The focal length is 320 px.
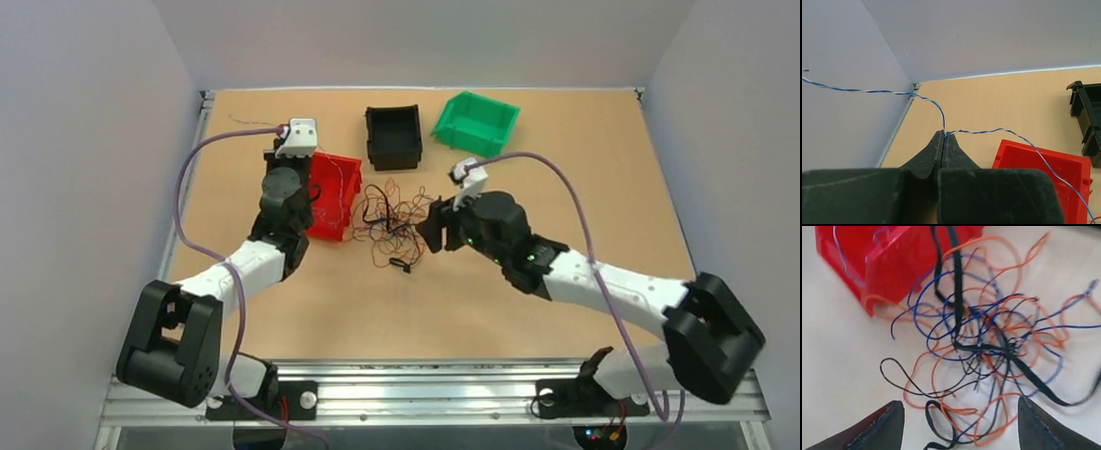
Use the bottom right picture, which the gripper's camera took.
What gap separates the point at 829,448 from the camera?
8.8cm

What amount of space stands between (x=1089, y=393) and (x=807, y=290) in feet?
1.162

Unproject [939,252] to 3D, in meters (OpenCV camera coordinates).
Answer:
(-0.011, -0.080, 0.309)

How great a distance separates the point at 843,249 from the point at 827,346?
0.364 ft

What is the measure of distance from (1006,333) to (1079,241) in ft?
0.401

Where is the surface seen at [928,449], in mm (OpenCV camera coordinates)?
(-21, 104, 290)

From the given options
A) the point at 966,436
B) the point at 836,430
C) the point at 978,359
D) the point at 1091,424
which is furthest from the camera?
the point at 836,430

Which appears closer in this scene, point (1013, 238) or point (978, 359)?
point (978, 359)

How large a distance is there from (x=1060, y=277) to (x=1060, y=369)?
0.312 ft

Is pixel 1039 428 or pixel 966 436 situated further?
pixel 966 436

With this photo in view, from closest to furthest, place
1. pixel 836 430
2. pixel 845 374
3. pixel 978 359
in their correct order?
1. pixel 978 359
2. pixel 836 430
3. pixel 845 374

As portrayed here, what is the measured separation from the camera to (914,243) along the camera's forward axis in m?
0.303

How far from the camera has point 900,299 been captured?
1.141 feet

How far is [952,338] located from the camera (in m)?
0.321

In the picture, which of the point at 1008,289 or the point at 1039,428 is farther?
the point at 1008,289

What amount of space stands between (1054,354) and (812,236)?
36.2 centimetres

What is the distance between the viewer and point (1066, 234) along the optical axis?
332mm

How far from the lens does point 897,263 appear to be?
30.8cm

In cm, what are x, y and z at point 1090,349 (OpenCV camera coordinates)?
(12.6, 1.0, 27.9)

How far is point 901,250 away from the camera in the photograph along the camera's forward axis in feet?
0.986

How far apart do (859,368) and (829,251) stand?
0.432 feet

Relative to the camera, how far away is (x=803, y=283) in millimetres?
425

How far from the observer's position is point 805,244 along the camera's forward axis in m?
0.451
